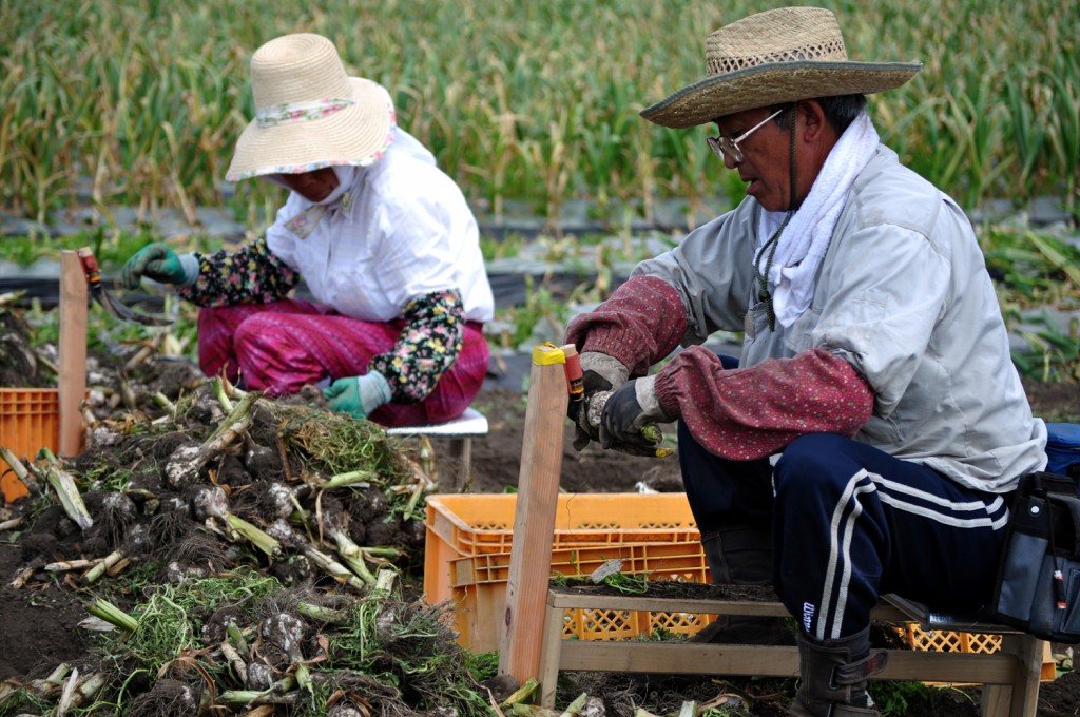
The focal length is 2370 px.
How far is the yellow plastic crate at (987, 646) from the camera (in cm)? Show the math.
Opposite edges: (898, 627), (1056, 667)
Real span ≈ 34.7 cm
Span in pixels = √((1056 - 898)² + (667 - 627)²) = 163 px
Distance from the camera = focal length × real span / span in pixels = 2370 × 34.7 / 163 = 504.5 cm
